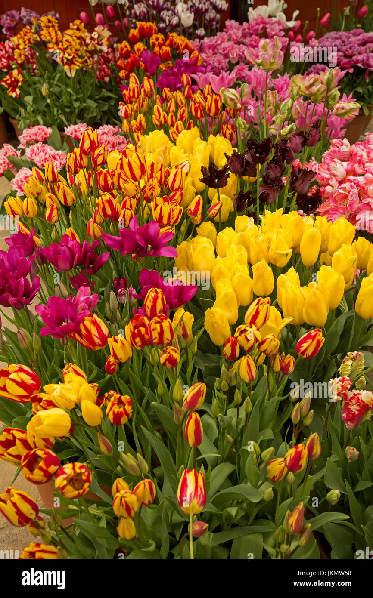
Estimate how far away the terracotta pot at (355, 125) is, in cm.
339.5
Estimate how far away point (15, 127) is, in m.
3.596
